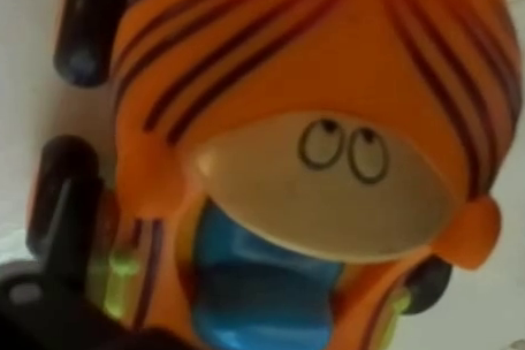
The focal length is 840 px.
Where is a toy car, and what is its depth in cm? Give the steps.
Position in the image: (303, 50)
Opposite edges: (112, 99), (499, 166)
Size in pixels = √((499 − 112)² + (166 − 99)²) = 393 px
Actual size ≈ 6.9 cm
Distance from the camera = focal length × actual size / size in pixels = 840 × 6.9 / 393 = 14.7 cm
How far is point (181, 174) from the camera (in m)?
0.14
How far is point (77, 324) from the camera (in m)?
0.11
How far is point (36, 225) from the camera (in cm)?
18.0
